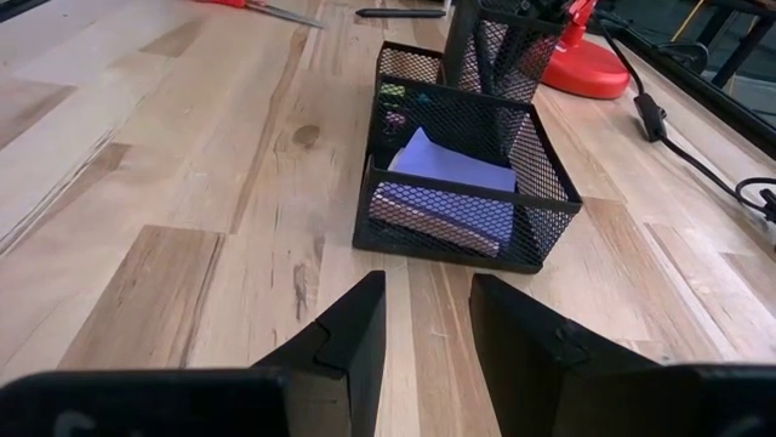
Assuming camera axes x right, y down, z forward, what's the position vector of the scissors with respect to the gripper fingertips, in mm? -> -126, -247, 333
